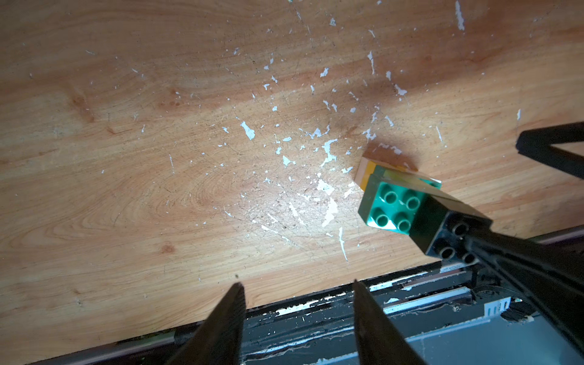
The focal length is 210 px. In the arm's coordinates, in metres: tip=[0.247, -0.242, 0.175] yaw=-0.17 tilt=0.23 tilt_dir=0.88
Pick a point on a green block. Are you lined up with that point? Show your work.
Green block: pixel (391, 209)
Where the gripper would land: (279, 184)
Offset right in the picture ≈ 0.072 m
Offset up in the picture ≈ 0.016 m (as if seen from straight overhead; perspective puts the point's pixel below the landing spot)
Picture right, in the arm's axes = (cos(yaw), sin(yaw)) = (cos(-0.17), sin(-0.17)) = (0.986, -0.169)
Picture up, in the arm's axes = (-sin(yaw), cos(yaw)) = (0.169, 0.986)
Move = offset right × picture right + offset up × picture up = 0.072 × (0.986, -0.169) + 0.016 × (0.169, 0.986) = (0.074, 0.004) m
New position = tip + move = (0.247, -0.242) + (0.074, 0.004) = (0.321, -0.238) m
Length of the move = √(0.074² + 0.004²) = 0.074 m
Lined up (within 0.02 m)? 0.074 ≥ 0.02, so no
